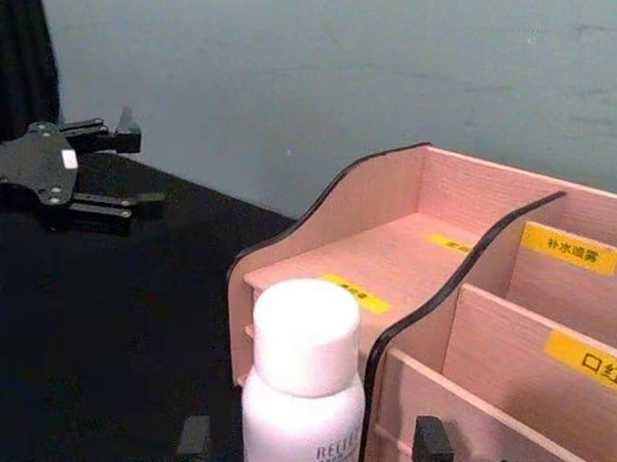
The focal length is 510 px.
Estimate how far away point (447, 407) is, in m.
0.215
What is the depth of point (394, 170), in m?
0.367
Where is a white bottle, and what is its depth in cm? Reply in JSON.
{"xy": [302, 400], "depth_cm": 16.3}
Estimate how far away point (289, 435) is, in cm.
16.5
